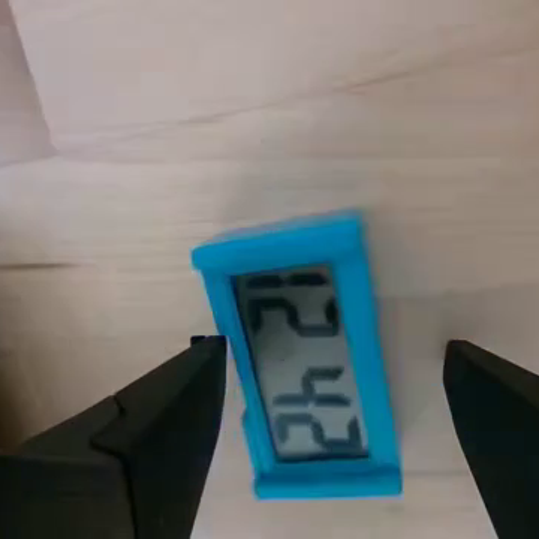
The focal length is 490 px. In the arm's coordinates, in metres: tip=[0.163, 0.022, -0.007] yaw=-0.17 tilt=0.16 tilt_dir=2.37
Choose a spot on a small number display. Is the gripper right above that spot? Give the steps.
Small number display: pixel (307, 376)
Spot straight below the gripper: (334, 356)
Offset right in the picture ≈ -0.006 m
Offset up in the picture ≈ -0.006 m
Picture right, in the arm's axes = (cos(yaw), sin(yaw)) = (cos(-0.17), sin(-0.17)) = (0.986, -0.169)
Picture up, in the arm's axes = (-sin(yaw), cos(yaw)) = (0.169, 0.986)
Move = offset right · picture right + offset up · picture up = -0.006 · (0.986, -0.169) + (-0.006) · (0.169, 0.986) = (-0.007, -0.005) m
New position = tip + move = (0.163, 0.022) + (-0.007, -0.005) = (0.156, 0.017) m
Distance to move = √((-0.007)² + (-0.005)²) = 0.009 m
Lined up (within 0.02 m)? 0.009 < 0.02, so yes
